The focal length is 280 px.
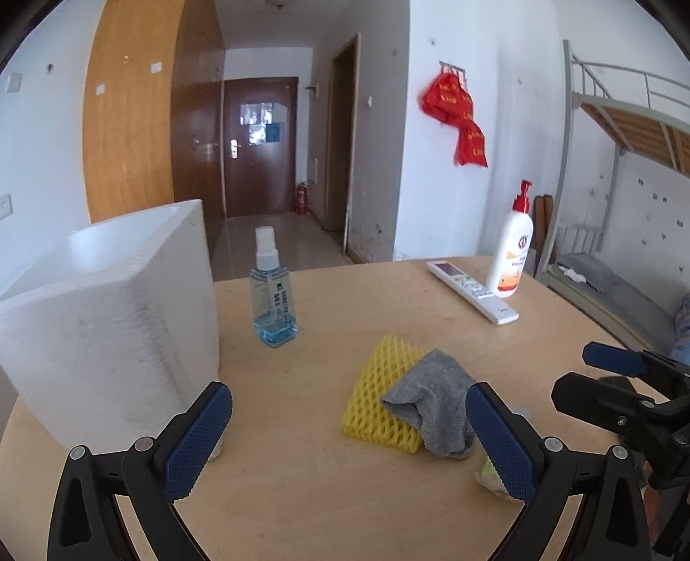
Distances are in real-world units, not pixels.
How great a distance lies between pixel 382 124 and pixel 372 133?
16.7cm

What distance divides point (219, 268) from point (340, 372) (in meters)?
2.202

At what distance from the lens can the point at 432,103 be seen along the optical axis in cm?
125.2

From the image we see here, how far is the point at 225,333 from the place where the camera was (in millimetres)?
313

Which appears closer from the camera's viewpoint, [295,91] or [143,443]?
[143,443]

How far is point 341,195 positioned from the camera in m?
2.910

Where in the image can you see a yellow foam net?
(383,395)

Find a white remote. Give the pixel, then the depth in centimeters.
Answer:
(473, 291), 38.8 centimeters

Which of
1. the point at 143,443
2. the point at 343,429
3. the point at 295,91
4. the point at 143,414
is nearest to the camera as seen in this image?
the point at 143,443

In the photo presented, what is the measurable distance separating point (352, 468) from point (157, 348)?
15.8 centimetres

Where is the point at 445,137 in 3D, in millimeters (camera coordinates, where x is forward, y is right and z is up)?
(1458, 601, 878)

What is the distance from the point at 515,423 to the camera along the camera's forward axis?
70 millimetres

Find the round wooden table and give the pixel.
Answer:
(346, 508)

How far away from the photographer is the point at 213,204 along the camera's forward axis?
268.2 cm

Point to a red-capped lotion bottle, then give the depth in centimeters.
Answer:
[511,250], 37.1 centimeters

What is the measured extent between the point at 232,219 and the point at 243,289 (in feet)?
11.783

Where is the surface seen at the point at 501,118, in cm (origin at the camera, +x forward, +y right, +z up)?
(148.7, 108.1, 116.2)

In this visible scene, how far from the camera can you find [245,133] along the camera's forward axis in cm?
324.5

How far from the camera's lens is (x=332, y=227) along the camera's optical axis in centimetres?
308.5

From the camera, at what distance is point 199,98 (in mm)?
1640

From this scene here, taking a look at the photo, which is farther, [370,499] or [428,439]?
[428,439]

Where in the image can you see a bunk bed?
(639,128)

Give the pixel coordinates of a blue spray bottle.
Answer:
(273, 296)
